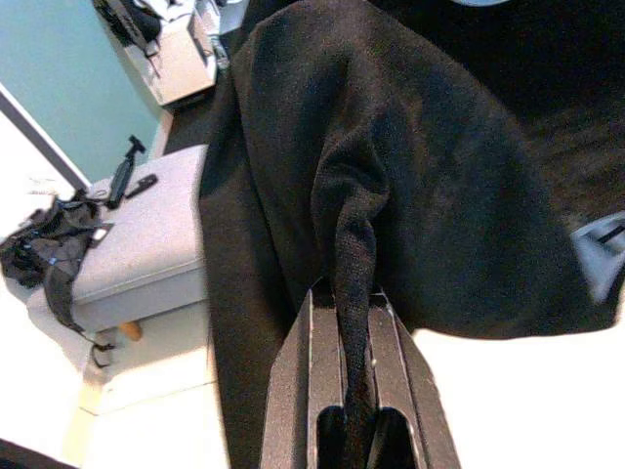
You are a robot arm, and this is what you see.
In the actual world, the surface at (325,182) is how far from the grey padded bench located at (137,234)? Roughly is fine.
101 cm

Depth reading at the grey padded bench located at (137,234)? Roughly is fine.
99 cm

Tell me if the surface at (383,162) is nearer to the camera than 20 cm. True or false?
true

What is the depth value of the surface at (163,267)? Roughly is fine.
93 cm

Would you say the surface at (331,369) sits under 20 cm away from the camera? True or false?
true

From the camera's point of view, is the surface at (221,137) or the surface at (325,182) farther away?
the surface at (221,137)

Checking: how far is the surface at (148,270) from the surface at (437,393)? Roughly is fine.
96 cm

